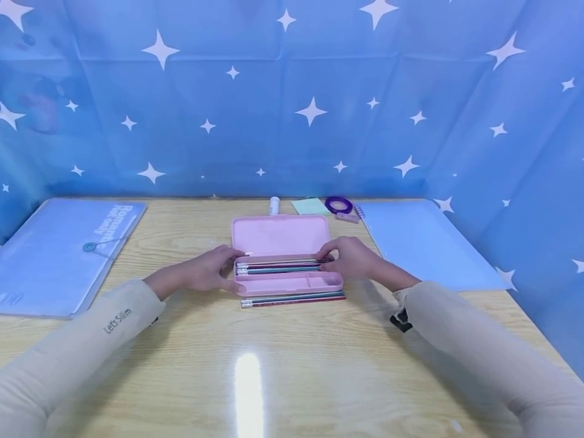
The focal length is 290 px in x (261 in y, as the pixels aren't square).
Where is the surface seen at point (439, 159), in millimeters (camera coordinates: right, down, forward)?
(344, -157, 724)

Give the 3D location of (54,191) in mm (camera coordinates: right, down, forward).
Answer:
(-574, -74, 634)

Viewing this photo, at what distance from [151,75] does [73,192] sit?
0.384m

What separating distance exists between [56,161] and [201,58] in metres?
0.417

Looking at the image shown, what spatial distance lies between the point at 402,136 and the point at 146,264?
628 mm

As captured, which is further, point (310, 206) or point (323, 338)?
point (310, 206)

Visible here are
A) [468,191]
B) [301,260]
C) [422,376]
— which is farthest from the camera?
[468,191]

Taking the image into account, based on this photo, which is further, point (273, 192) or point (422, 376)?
point (273, 192)

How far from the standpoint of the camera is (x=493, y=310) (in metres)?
0.550

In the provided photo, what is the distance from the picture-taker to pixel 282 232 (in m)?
0.593

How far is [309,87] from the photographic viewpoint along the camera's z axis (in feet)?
1.863

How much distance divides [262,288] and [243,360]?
0.129m

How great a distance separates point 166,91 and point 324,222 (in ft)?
1.394

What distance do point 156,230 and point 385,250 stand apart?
0.497 m

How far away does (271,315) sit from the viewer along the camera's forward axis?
0.490m

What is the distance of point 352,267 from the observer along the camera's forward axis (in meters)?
0.494

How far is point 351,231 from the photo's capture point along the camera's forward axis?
677 mm

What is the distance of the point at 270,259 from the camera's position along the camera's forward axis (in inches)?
22.38

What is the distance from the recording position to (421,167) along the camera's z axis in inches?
29.24

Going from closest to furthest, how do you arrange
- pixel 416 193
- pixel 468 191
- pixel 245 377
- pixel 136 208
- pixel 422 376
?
pixel 245 377 < pixel 422 376 < pixel 136 208 < pixel 468 191 < pixel 416 193

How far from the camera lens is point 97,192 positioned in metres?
0.653

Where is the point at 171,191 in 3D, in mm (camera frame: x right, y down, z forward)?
(-298, -74, 682)

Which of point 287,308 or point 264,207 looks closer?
point 287,308
